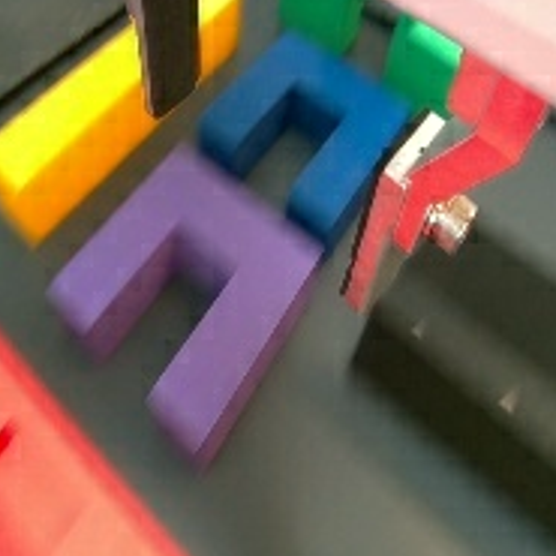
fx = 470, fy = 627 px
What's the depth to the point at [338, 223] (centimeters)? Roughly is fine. 28
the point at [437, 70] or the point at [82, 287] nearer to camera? point at [82, 287]
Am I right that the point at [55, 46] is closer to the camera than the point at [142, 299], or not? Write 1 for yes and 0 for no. 0
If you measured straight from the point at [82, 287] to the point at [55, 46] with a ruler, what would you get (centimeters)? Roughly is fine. 19
